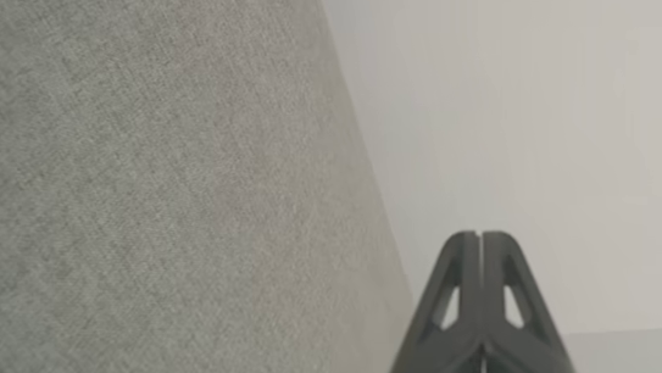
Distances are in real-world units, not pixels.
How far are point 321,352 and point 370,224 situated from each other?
12.6cm

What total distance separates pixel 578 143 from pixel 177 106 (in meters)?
0.51

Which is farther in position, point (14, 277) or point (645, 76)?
point (645, 76)

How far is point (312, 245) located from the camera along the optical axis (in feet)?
1.10

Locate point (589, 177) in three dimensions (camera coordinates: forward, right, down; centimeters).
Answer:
(64.6, 29.3, -0.9)

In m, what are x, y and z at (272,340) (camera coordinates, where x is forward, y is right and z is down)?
(0.288, -0.024, 0.069)

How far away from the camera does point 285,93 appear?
0.32 meters

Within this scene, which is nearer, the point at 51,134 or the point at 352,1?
the point at 51,134

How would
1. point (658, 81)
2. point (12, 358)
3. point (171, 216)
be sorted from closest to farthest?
point (12, 358) → point (171, 216) → point (658, 81)

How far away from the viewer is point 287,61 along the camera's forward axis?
33.0cm

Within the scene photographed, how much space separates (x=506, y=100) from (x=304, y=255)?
0.38m

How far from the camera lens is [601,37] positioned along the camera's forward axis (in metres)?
0.55

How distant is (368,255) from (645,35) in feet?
1.16

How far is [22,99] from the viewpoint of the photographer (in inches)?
7.13

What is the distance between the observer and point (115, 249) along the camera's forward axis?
20.8cm

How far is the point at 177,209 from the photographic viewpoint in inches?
9.22

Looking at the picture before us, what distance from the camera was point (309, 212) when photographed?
334 millimetres

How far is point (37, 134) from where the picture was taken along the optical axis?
18.4 cm

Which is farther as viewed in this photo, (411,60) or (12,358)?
(411,60)

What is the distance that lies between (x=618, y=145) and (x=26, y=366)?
586 mm

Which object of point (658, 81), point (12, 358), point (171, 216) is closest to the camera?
point (12, 358)

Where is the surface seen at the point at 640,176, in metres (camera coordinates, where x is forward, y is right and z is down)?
(0.623, 0.346, -0.009)

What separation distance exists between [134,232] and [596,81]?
1.655ft
